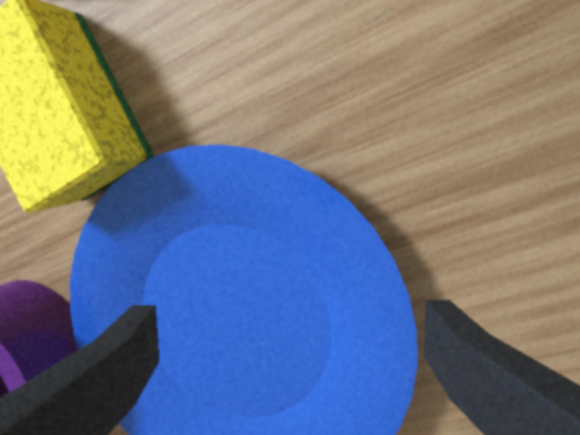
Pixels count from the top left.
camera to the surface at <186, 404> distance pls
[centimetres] Maybe 24.9 centimetres.
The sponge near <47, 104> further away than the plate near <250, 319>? no
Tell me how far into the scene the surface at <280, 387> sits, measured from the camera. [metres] Estimated at 0.231 metres.
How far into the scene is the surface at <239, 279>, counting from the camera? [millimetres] Roughly 224 millimetres from the viewpoint.
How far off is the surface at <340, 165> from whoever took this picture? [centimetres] Somewhere near 20.0 centimetres.
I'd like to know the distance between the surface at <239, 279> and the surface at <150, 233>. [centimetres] About 5.5 centimetres apart.
